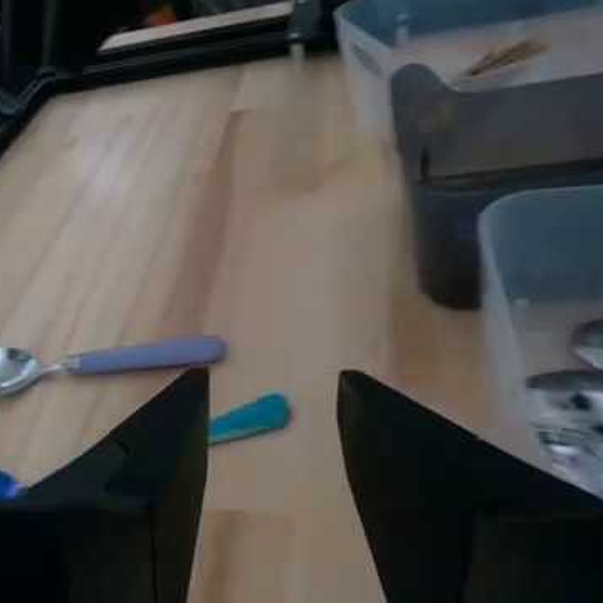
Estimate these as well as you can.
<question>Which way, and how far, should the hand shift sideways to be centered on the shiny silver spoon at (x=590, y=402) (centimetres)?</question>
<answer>Right: 14.6 cm.</answer>
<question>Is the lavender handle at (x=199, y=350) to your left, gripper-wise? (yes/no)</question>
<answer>Yes.</answer>
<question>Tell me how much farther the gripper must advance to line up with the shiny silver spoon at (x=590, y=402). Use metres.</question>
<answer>0.112 m.</answer>
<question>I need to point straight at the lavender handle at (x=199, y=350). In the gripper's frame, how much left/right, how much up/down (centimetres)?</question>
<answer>Left: 3.1 cm, down: 7.5 cm.</answer>
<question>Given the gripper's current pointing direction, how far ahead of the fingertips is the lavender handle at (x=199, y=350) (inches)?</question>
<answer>7.4 in.</answer>
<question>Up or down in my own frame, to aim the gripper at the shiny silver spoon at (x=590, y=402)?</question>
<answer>Down.</answer>
